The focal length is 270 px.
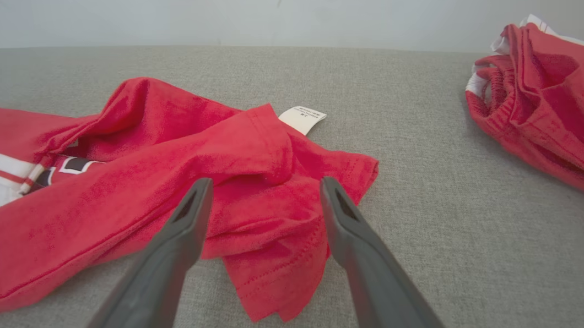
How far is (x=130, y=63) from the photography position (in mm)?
262

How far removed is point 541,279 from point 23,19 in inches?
31.53

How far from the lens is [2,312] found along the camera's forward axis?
4.91 inches

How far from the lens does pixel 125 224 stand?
129 mm

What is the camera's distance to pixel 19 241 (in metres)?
0.120

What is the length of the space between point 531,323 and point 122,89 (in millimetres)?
258

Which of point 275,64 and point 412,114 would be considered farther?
point 275,64

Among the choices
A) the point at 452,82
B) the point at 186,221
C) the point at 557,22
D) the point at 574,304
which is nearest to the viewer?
the point at 186,221

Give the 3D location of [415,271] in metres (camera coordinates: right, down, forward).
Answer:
(0.063, 0.055, 0.144)

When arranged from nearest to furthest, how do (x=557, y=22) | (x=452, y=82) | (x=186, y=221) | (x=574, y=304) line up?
(x=186, y=221)
(x=574, y=304)
(x=452, y=82)
(x=557, y=22)

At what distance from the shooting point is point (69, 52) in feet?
0.924

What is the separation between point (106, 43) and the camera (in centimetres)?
48.9

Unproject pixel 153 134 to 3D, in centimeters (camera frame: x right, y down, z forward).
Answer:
(-8.7, -1.9, 16.5)

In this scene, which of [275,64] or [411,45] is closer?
[275,64]

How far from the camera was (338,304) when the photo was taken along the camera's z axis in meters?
0.133

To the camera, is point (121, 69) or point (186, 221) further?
point (121, 69)

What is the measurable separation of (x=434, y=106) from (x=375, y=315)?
0.671 ft

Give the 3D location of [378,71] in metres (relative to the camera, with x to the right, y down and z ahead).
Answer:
(0.083, -0.088, 0.260)

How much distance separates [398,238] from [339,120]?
0.095 m

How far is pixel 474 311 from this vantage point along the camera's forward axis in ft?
0.437

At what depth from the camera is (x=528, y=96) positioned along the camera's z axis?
165 mm

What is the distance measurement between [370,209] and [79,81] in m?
0.280

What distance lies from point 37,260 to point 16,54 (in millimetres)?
306
